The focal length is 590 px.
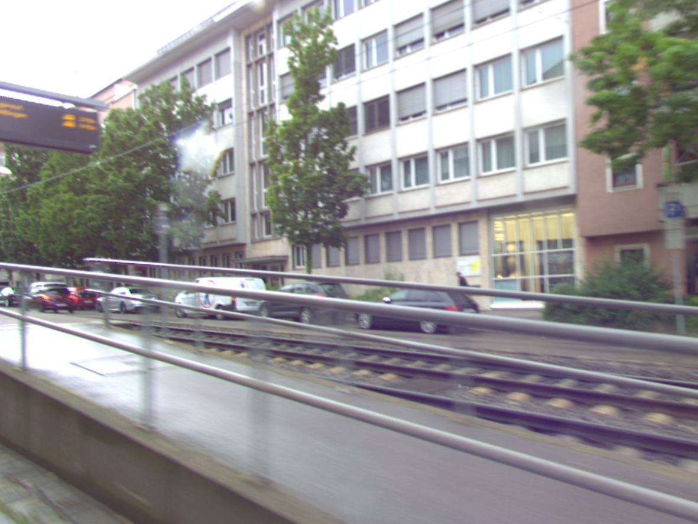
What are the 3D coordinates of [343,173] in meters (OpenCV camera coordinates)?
(-0.20, -3.75, 26.15)

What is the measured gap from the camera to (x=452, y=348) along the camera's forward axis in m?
14.7

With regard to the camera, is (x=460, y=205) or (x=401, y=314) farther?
(x=460, y=205)

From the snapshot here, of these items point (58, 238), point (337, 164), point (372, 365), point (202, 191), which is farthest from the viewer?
point (58, 238)

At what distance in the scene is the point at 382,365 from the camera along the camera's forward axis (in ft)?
39.8

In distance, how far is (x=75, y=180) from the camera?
131 ft

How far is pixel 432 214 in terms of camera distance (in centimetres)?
2589

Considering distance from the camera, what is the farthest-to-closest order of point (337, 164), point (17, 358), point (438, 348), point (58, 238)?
1. point (58, 238)
2. point (337, 164)
3. point (438, 348)
4. point (17, 358)

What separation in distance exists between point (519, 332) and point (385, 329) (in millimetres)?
4348

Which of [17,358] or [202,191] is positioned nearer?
[17,358]

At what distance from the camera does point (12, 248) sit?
51614 millimetres

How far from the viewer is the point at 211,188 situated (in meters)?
35.2

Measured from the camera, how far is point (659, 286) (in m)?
15.5

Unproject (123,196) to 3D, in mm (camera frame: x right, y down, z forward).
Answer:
(-12182, -3473, 34151)

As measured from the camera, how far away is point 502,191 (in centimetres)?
2331

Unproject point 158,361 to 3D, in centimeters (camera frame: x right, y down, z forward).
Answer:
(-189, 97, 617)

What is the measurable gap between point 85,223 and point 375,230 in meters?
20.4

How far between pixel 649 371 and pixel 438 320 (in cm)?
868

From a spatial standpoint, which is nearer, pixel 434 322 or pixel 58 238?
pixel 434 322

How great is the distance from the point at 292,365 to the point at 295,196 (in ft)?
46.9

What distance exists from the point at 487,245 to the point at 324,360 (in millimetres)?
13186

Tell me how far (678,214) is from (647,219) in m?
4.69

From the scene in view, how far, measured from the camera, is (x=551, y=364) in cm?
1036
